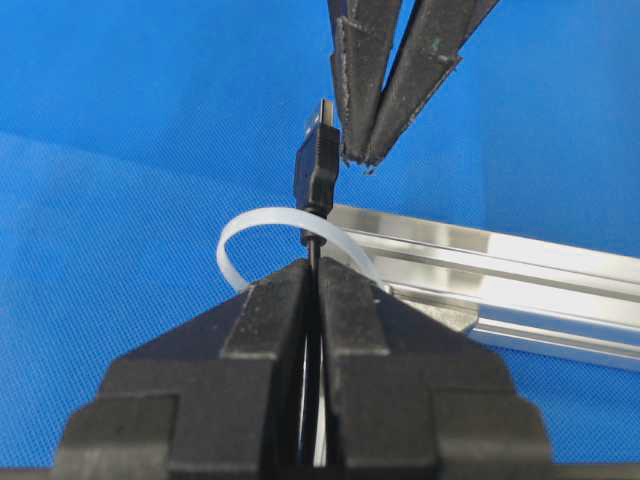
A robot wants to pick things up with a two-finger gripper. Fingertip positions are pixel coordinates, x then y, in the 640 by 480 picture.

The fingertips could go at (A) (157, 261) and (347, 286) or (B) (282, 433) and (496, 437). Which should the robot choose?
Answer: A

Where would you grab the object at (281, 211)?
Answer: [[241, 321], [263, 236]]

